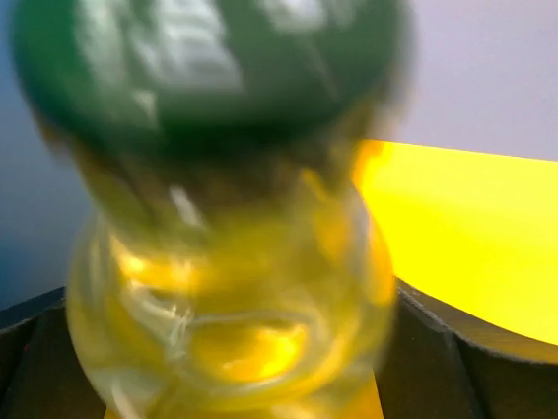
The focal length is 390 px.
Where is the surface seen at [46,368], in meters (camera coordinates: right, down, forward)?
(-0.054, 0.037, 0.085)

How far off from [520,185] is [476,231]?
0.148ft

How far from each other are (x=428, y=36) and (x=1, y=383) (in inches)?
13.35

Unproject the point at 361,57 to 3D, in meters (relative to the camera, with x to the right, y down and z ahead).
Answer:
(0.079, -0.146, 0.380)

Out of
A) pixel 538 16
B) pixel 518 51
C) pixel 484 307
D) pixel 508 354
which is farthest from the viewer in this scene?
pixel 518 51

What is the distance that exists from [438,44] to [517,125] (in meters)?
0.098

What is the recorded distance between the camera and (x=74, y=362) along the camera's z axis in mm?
98

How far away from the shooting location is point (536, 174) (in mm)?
233

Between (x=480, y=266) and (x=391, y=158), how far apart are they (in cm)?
7.6

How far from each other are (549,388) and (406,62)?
0.322 m

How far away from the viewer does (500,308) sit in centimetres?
19.2

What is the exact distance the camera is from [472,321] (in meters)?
0.090

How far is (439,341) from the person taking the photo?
3.26 inches

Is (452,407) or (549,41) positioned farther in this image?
(549,41)

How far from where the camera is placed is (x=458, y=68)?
12.83 inches

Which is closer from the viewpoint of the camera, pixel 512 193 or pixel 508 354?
pixel 508 354

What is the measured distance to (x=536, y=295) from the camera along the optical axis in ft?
0.645

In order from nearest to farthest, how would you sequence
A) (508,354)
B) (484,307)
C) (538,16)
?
(508,354)
(484,307)
(538,16)

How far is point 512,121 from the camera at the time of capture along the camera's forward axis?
33.4cm

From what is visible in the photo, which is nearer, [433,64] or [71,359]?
[71,359]

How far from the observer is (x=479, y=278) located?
0.652ft

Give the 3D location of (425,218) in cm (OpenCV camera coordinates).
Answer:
(8.0, 0.5, 21.3)

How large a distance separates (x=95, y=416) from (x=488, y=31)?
34.7cm
